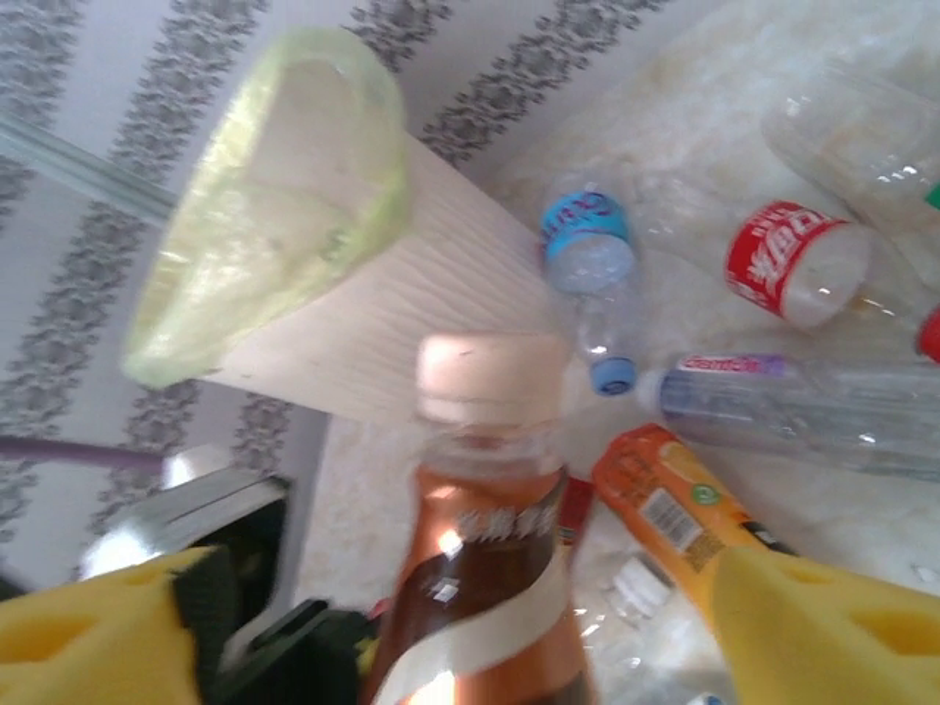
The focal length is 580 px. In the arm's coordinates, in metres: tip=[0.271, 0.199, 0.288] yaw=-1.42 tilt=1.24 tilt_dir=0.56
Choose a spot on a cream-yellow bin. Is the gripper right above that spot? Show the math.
Cream-yellow bin: pixel (281, 206)
Where the gripper would land: right of the picture
Offset right in the picture ≈ -0.163 m
Offset up in the picture ≈ 0.233 m
Picture right, in the arm's axes = (cos(yaw), sin(yaw)) = (cos(-1.42), sin(-1.42)) = (0.150, -0.989)
Picture up, in the arm's axes = (-sin(yaw), cos(yaw)) = (0.989, 0.150)
Move = offset right · picture right + offset up · picture up = -0.163 · (0.150, -0.989) + 0.233 · (0.989, 0.150) = (0.206, 0.196) m
Target = tip + move = (0.271, 0.199) + (0.206, 0.196) = (0.477, 0.395) m
Distance to move = √(0.206² + 0.196²) = 0.284 m
Lined up (within 0.02 m)? 0.284 ≥ 0.02, so no
